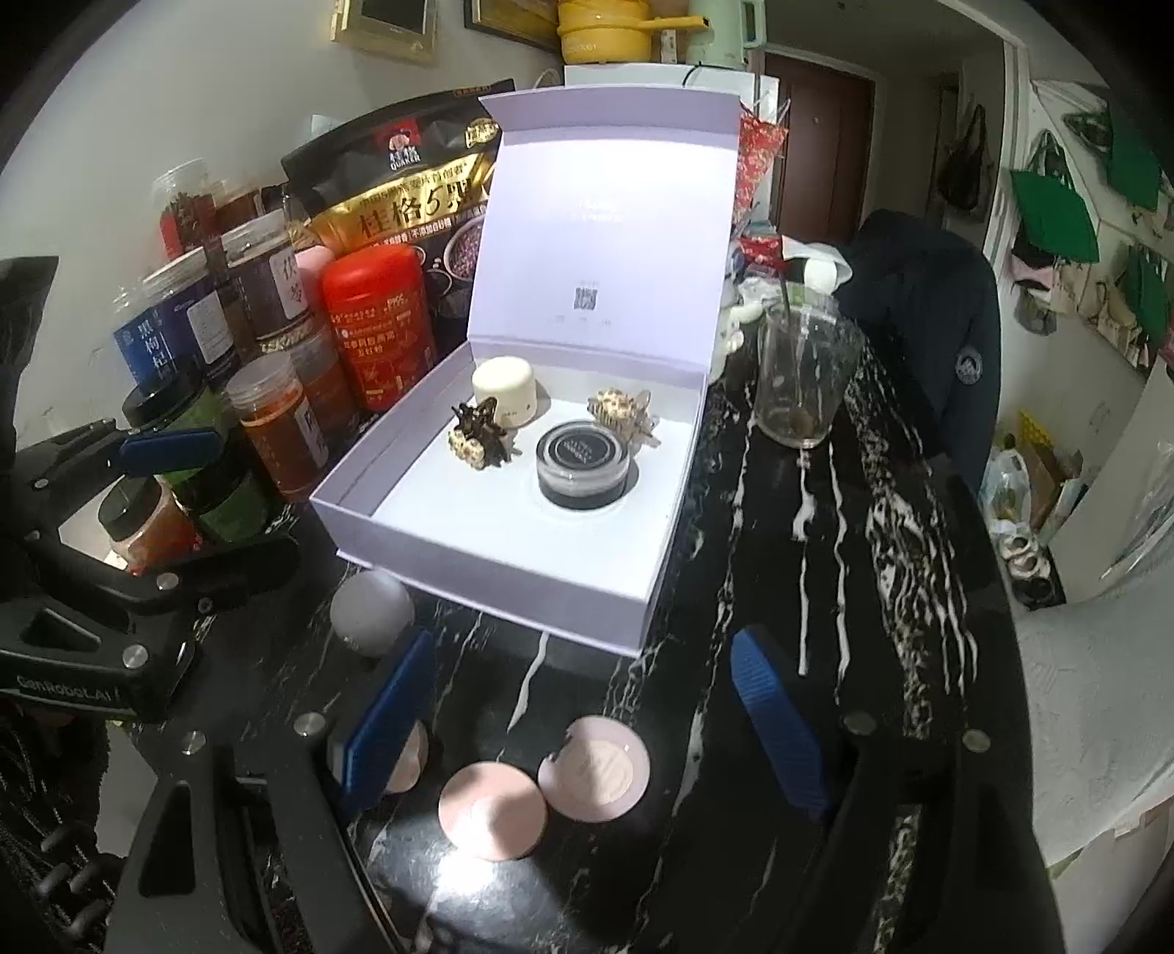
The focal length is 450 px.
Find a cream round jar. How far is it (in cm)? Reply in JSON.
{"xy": [503, 390], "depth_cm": 35.1}
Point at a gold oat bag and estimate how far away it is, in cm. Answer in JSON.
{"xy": [412, 199], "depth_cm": 34.9}
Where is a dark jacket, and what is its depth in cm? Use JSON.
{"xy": [925, 315], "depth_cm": 46.3}
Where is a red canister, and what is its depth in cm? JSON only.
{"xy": [378, 321], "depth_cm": 34.5}
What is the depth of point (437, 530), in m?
0.310
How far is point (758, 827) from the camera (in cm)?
17.3
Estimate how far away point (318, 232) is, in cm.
34.9
